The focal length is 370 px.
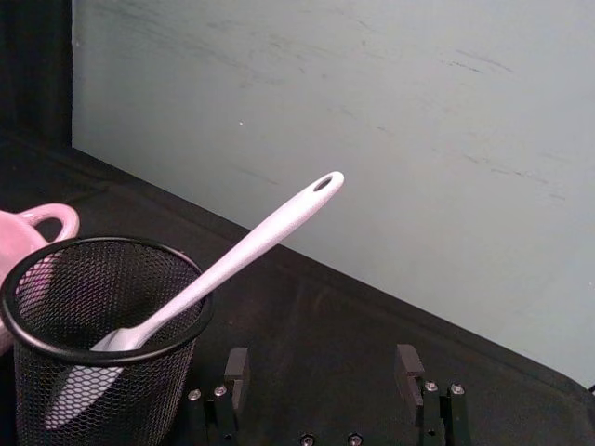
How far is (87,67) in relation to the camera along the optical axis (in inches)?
31.62

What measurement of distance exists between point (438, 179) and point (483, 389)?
1.330 feet

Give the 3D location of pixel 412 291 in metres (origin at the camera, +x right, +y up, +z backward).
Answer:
(0.239, -0.141, -0.759)

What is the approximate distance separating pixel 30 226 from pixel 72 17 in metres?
0.715

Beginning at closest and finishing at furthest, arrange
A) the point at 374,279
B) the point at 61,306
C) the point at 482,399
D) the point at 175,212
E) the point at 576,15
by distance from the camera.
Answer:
the point at 61,306 → the point at 482,399 → the point at 175,212 → the point at 576,15 → the point at 374,279

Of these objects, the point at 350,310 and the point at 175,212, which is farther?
the point at 175,212

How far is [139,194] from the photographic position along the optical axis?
44.0cm

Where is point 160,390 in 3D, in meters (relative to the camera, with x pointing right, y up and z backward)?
(-0.066, -0.081, -0.177)

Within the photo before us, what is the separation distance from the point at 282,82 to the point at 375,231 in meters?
0.341

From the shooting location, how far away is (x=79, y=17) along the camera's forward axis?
0.766 metres

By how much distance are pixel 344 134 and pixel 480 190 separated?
0.264 metres

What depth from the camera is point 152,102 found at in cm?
78.5

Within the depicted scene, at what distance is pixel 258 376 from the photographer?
0.291 m

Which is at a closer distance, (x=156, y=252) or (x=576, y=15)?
(x=156, y=252)

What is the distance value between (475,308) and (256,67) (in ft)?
2.104

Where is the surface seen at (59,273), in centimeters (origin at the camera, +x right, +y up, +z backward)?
(-13.3, -2.8, -20.3)

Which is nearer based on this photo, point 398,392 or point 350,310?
point 398,392

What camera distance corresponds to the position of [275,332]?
13.06 inches

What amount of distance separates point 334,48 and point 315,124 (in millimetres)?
136

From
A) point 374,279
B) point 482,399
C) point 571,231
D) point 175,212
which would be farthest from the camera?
point 374,279

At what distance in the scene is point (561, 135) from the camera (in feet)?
1.920

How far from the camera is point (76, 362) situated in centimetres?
14.4

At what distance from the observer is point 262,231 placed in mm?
187
